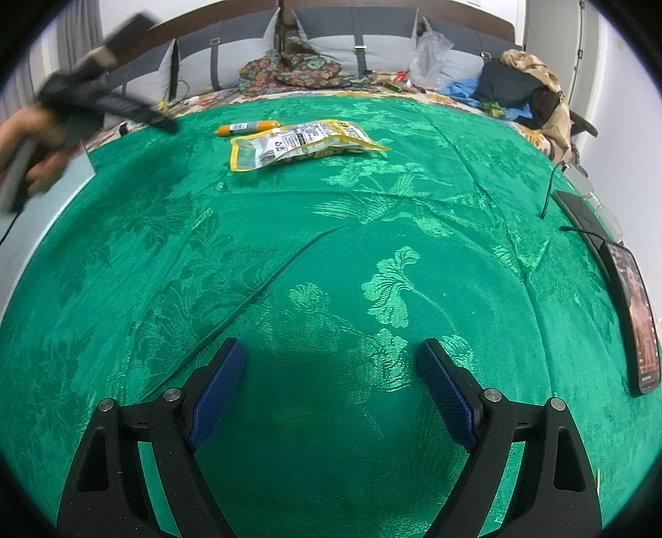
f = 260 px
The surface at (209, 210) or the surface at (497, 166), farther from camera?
The surface at (497, 166)
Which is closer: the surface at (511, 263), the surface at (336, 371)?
The surface at (336, 371)
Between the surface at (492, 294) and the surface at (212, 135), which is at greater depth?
The surface at (212, 135)
